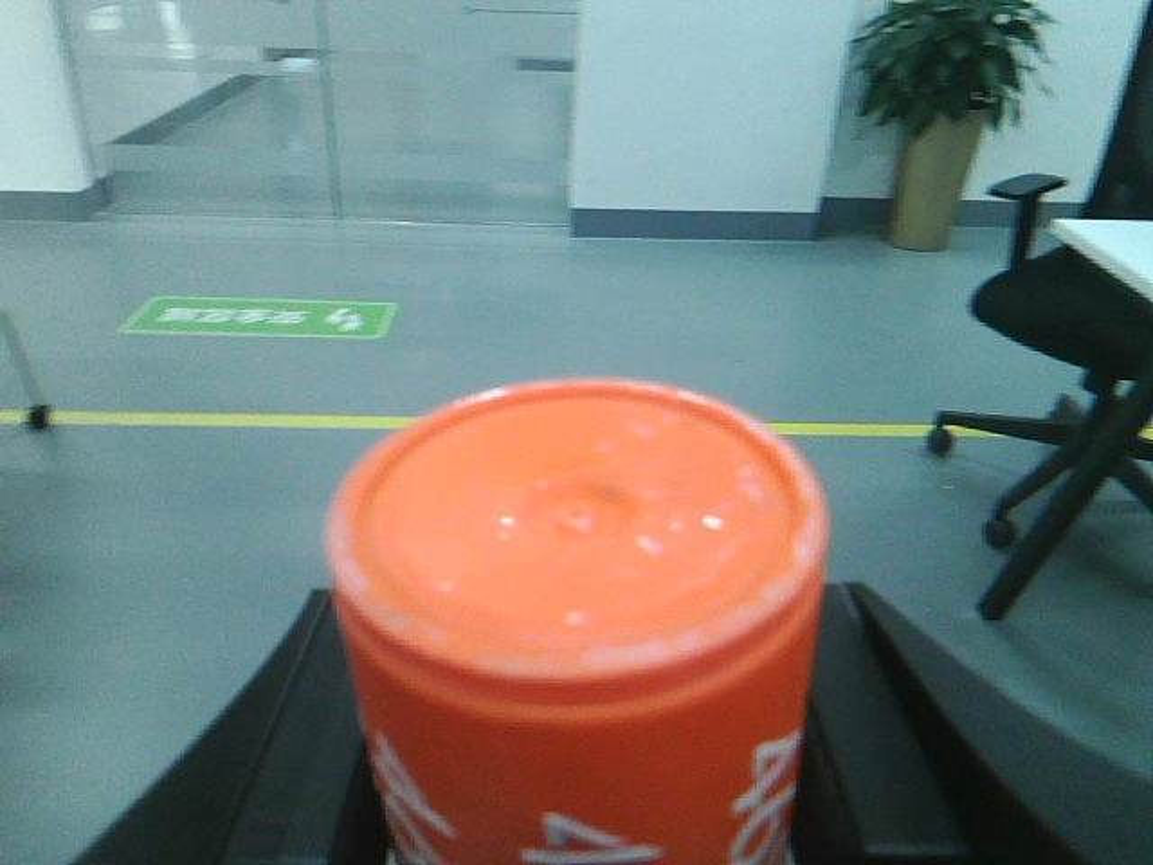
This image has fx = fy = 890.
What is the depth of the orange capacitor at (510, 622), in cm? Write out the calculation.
Real span ≈ 4.1 cm
Opposite edges: (339, 622), (818, 622)
Span in the image = 818 - 339 = 479 px
Distance from the camera = focal length · real span / span in the image = 890 · 4.1 / 479 = 7.6 cm
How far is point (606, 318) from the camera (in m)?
2.785
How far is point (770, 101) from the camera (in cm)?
322.6
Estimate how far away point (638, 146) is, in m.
3.278
